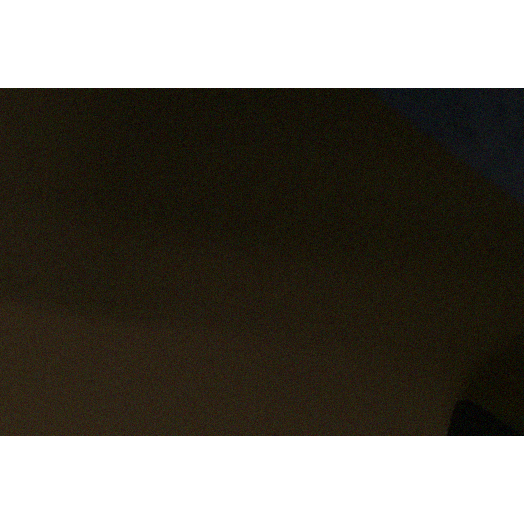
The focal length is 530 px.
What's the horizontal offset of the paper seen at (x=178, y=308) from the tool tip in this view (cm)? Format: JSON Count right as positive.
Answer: {"right_cm": -0.7}
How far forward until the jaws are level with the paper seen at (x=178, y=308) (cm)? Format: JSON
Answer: {"result_cm": 2.0}
